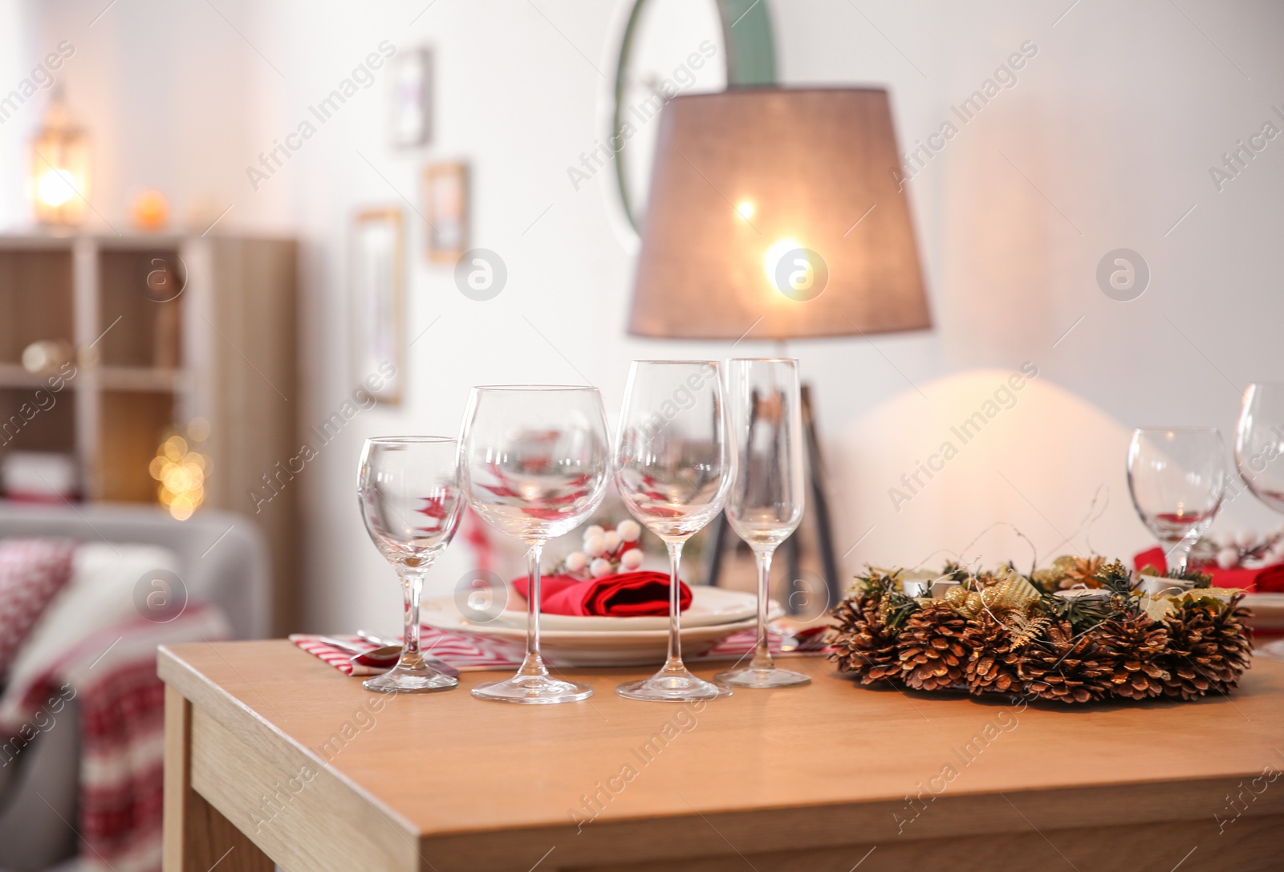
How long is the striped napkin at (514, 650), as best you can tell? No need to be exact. I make the striped napkin at (514, 650) about 0.4 m.
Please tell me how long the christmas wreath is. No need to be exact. It comes to about 0.3 m.
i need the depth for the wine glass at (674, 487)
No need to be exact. About 1.4 m.
